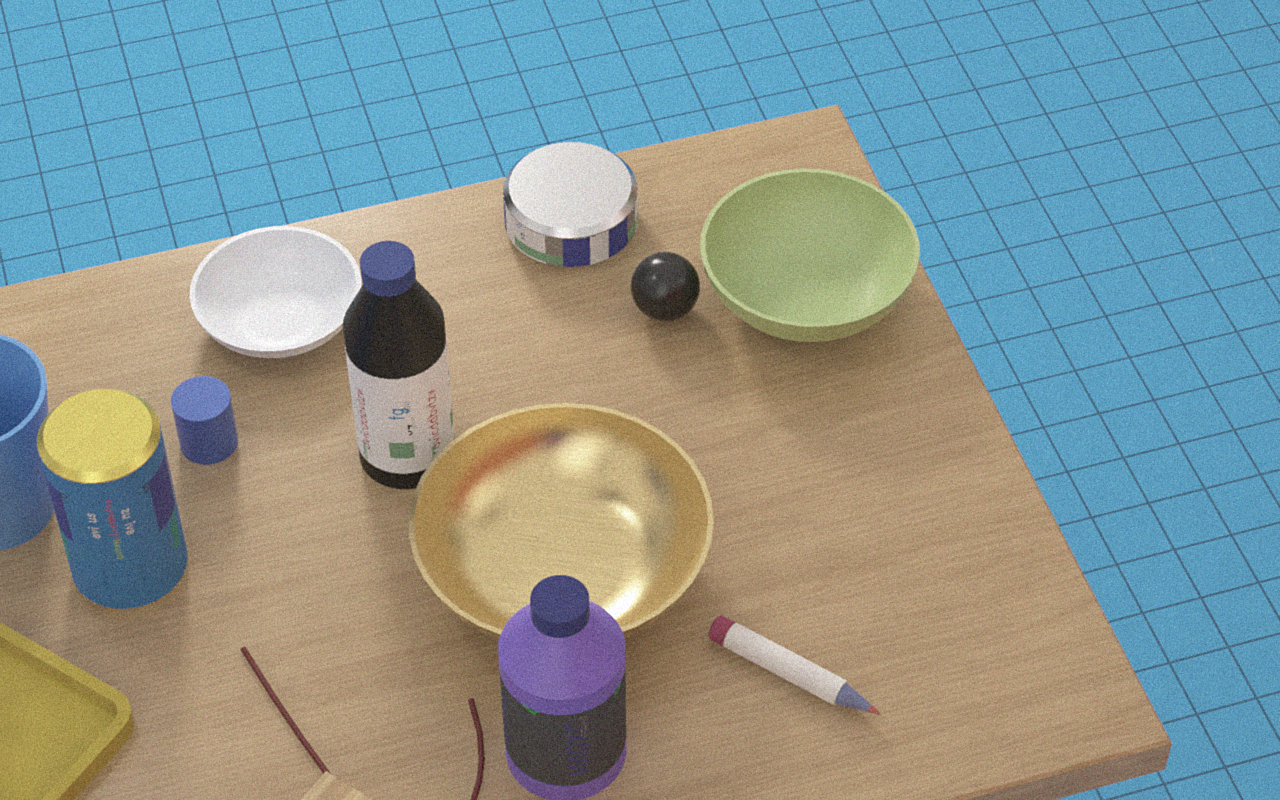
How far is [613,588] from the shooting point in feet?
4.994

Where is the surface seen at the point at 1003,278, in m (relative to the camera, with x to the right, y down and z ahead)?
(0.340, -0.114, 2.517)

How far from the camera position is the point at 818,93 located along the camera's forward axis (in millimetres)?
2683

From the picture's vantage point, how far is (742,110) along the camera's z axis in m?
2.667

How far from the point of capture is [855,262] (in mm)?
1685

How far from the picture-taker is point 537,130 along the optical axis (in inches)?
104.30

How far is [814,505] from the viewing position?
1566mm

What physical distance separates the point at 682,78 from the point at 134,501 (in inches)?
52.84

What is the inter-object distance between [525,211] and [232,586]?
0.311 m

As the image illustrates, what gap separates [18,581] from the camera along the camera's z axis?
153.2 cm

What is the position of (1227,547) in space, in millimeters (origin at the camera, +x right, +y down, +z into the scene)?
(505, 127, 2310)

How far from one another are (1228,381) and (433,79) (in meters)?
0.843

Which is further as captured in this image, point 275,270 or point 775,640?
point 275,270

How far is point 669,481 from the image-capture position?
154.1 centimetres

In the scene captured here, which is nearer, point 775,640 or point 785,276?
point 775,640

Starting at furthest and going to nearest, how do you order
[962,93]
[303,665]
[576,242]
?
1. [962,93]
2. [576,242]
3. [303,665]

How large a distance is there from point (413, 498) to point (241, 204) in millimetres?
1130
